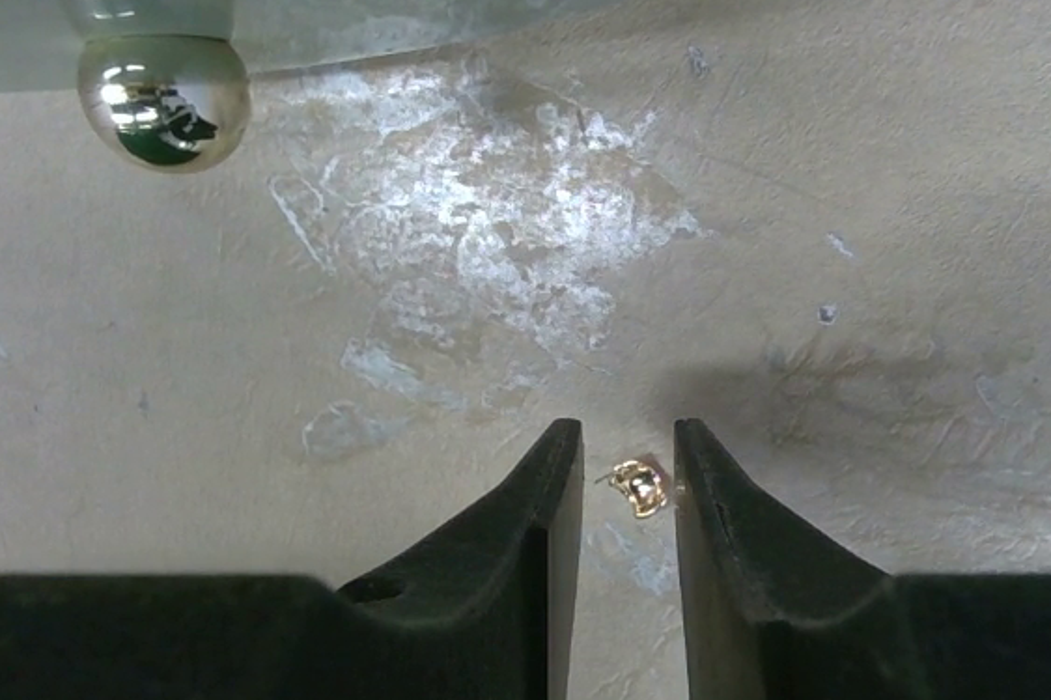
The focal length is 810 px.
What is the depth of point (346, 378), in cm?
19.4
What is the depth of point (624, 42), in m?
0.155
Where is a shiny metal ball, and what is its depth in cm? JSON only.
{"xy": [167, 96], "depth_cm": 11.4}
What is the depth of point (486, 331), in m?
0.180
